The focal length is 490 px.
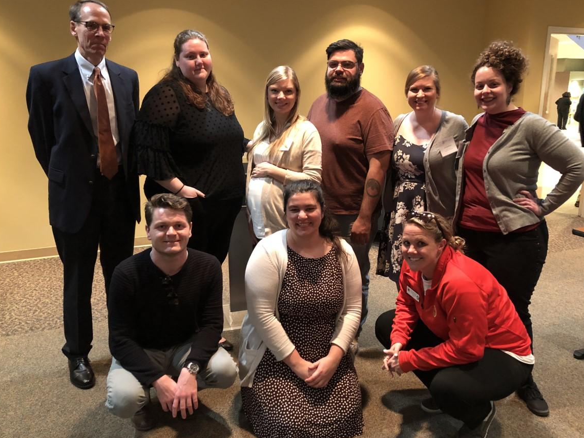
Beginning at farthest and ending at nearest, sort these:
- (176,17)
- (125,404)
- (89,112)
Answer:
(176,17) → (89,112) → (125,404)

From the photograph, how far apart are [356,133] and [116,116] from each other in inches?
41.9

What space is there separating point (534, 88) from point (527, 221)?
3.85m

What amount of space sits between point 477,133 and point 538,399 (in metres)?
1.17

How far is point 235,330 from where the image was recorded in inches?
113

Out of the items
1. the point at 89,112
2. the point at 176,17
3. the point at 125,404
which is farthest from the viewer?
the point at 176,17

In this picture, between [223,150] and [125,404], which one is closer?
[125,404]

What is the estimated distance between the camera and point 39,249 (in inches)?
169

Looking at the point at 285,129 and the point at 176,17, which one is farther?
the point at 176,17

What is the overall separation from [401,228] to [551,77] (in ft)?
19.7

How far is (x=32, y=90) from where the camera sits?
6.81 feet

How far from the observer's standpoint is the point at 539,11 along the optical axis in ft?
16.2

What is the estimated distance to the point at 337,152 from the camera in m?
2.29

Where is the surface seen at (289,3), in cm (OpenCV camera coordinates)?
(-2, -199, 460)

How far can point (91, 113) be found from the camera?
212 centimetres

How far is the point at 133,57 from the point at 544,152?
3435 millimetres

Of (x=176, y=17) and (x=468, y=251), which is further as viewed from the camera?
(x=176, y=17)

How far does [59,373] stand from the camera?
2.44 meters

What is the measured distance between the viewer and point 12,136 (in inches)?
159

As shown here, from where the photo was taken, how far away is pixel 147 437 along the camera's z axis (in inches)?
76.2

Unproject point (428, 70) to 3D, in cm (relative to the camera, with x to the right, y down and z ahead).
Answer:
(60, -65, 215)

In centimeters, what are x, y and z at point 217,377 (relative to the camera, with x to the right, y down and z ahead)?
(-29, 61, 190)

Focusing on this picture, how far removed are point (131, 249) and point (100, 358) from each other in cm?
65
